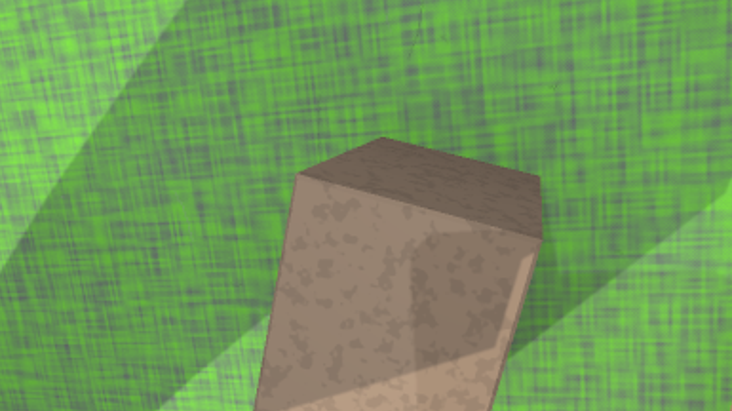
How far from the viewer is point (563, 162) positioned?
171mm

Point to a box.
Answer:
[392,328]

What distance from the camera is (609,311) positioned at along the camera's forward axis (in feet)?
0.58

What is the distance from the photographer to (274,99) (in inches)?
7.44

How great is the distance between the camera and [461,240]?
0.11 metres

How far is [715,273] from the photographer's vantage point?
0.17 m

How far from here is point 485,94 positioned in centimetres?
17.3

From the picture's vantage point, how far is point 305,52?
0.602 feet

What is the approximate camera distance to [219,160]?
0.20 meters
